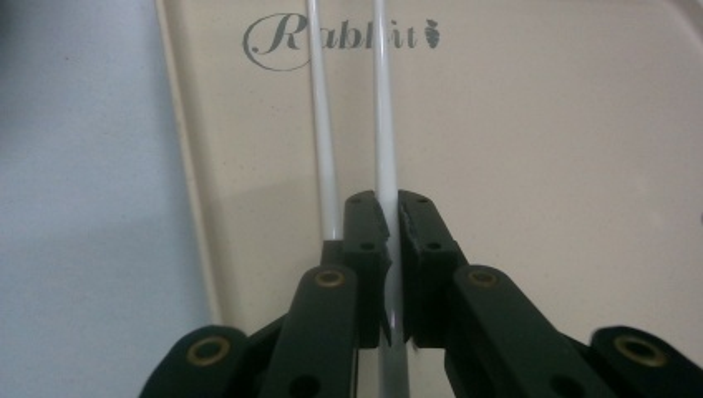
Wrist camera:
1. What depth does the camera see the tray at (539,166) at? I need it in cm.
17.2 centimeters.
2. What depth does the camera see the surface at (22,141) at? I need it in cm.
11.1 centimeters.
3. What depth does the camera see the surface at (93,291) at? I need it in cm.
10.3 centimeters.
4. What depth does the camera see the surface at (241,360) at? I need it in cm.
5.5 centimeters.
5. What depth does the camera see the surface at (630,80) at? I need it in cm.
22.3 centimeters.
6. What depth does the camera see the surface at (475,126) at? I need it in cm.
16.9 centimeters.
